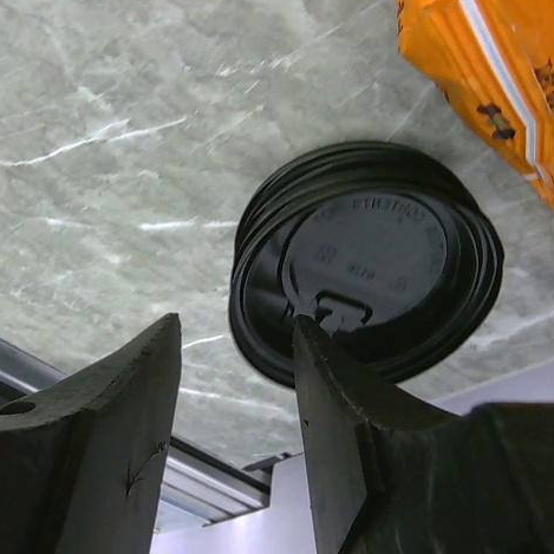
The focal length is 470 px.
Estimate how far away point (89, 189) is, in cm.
19.5
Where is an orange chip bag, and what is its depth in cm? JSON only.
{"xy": [525, 63], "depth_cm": 10.1}
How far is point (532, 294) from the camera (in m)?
0.207
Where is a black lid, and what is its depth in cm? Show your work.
Position in the image: (363, 238)
Edge pixels: (234, 268), (502, 256)
Apparent size = sqrt((502 - 234)^2 + (268 - 256)^2) = 268 px
True size: about 8.7 cm
Distance from the camera = focal length * true size / apparent size = 470 * 8.7 / 268 = 15.3 cm
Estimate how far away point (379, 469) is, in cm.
5.1
